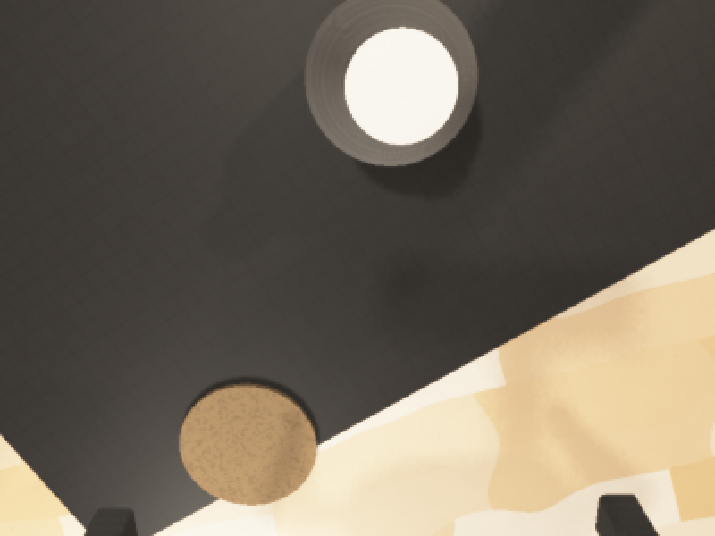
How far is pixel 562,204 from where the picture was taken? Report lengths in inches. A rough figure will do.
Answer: 15 inches.
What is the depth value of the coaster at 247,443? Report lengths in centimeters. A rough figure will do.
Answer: 43 centimeters.
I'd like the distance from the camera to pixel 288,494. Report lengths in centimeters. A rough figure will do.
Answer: 44 centimeters.
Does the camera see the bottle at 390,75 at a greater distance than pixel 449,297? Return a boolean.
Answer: False
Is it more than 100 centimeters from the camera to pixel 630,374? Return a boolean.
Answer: False
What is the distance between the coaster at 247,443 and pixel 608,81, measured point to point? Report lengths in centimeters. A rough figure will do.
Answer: 31 centimeters.
